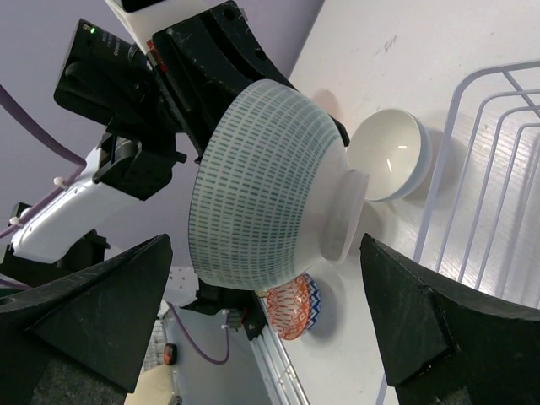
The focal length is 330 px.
Query: The bowl @ 270,186 — depth, in centimetres?
Result: Approximately 13.0cm.
Query: Which is at a greater distance from the camera, point 213,181 or point 102,305?
Result: Point 213,181.
Query: What is the distance between point 278,254 and point 213,181, measured point to point, in centimetres?
Result: Approximately 4.1cm.
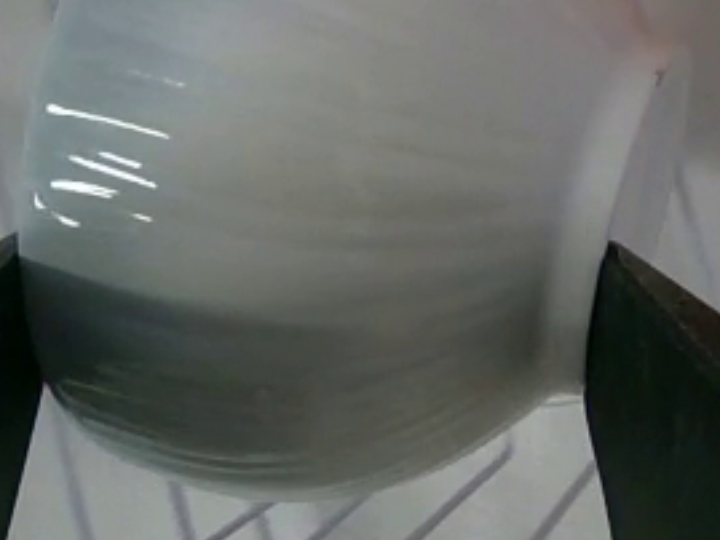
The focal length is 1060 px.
Query: The white bowl @ 330,193 — depth, in centimetres?
Result: Approximately 12.0cm.
Query: Which is at a greater distance from the camera, point 303,429 or point 410,503?
Result: Point 410,503.
Query: What is the distance between point 670,330 and point 410,503, measured point to point, in centimetres?
Result: Approximately 22.8cm.
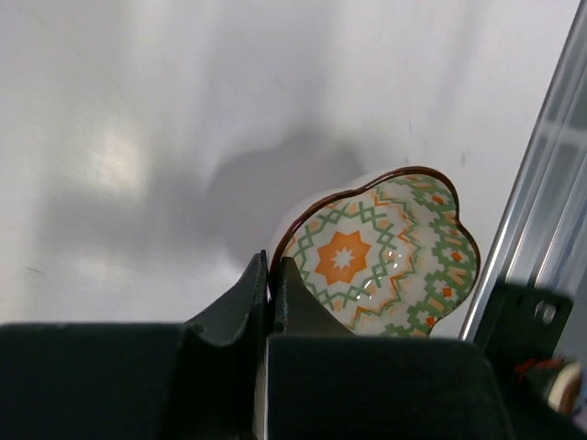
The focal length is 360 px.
Query: Point 346,149 — depth, in centimetres?
Result: Approximately 19.0cm.
Query: Which is at a greater distance from the camera, the scalloped olive bowl @ 385,252 or point 83,87?
Result: The scalloped olive bowl @ 385,252.
Query: What is the distance between the scalloped olive bowl @ 385,252 and point 225,339, measured point to point, in centimetres?
Result: Approximately 12.5cm.
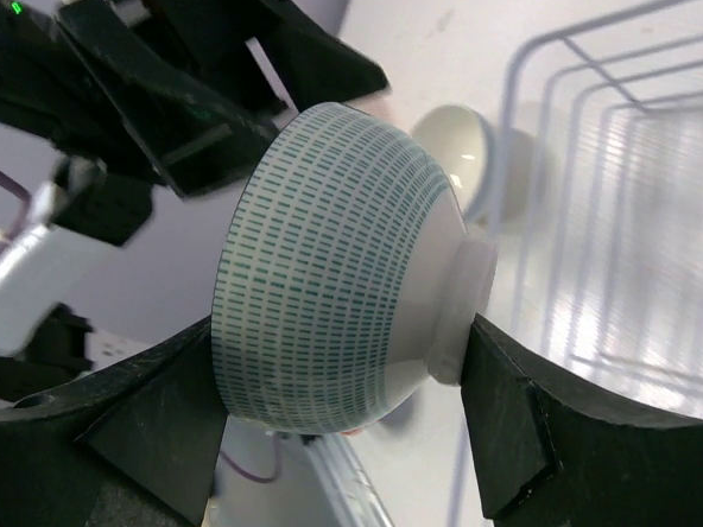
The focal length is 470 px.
Query: The white bowl @ 462,154 — depth, in centimetres?
Result: Approximately 45.8cm.
Query: Which is at a greater distance from the camera, point 417,345 or point 499,325?
Result: Point 499,325.
Query: What is the distance between the white bowl @ 462,154 and point 643,54, measured point to point, in centimetres?
Result: Approximately 16.9cm.
